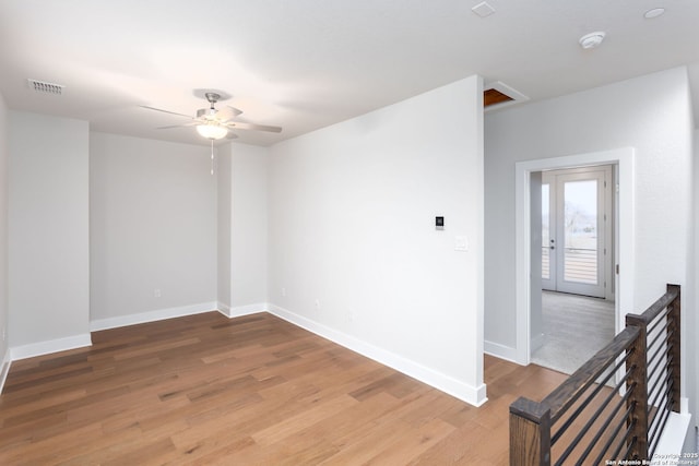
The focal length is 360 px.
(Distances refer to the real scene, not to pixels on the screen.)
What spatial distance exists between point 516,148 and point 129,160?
193 inches

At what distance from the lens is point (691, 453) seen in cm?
266

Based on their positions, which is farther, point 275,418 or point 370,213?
point 370,213

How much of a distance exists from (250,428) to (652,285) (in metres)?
3.26

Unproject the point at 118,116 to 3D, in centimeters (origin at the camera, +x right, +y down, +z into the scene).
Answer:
(-252, -127, 389)

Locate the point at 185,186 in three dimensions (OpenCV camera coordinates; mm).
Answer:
(-2492, -712, 5414)

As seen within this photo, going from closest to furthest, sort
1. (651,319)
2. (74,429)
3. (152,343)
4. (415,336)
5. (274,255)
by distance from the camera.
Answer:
(651,319) → (74,429) → (415,336) → (152,343) → (274,255)

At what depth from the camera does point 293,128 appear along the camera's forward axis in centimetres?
444

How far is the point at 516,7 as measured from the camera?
6.21 ft

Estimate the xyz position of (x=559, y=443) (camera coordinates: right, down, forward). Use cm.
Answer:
(142, 142, 241)

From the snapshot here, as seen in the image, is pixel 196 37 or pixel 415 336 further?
pixel 415 336

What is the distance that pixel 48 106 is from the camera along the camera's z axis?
11.6 ft

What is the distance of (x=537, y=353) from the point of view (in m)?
3.94

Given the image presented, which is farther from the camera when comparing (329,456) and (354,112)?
(354,112)

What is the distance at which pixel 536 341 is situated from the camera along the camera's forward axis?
4031mm

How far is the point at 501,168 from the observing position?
3789mm

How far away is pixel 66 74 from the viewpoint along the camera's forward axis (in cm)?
277

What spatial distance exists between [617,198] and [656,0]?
1700mm

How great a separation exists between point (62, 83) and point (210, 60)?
1438 mm

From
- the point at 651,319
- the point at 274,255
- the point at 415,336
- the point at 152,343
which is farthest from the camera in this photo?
the point at 274,255

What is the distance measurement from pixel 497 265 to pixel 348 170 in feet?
6.35

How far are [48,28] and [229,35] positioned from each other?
105 centimetres

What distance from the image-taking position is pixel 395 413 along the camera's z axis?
274 centimetres
